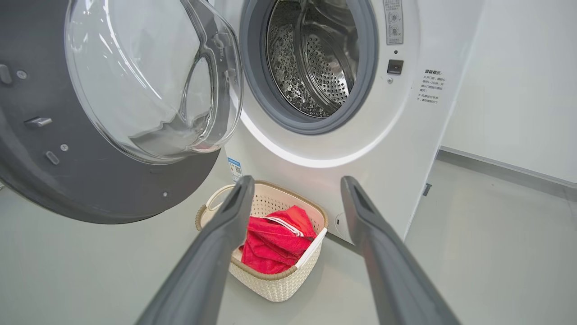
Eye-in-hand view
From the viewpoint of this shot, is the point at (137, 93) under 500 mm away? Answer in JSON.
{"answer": true}
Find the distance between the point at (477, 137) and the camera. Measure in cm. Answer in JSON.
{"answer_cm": 78.2}
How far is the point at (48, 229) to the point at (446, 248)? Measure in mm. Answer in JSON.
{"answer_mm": 1208}
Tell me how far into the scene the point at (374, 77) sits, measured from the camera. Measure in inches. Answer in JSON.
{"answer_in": 14.4}
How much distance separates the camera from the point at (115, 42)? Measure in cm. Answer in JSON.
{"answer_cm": 23.3}
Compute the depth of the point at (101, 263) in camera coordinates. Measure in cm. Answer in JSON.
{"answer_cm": 57.9}
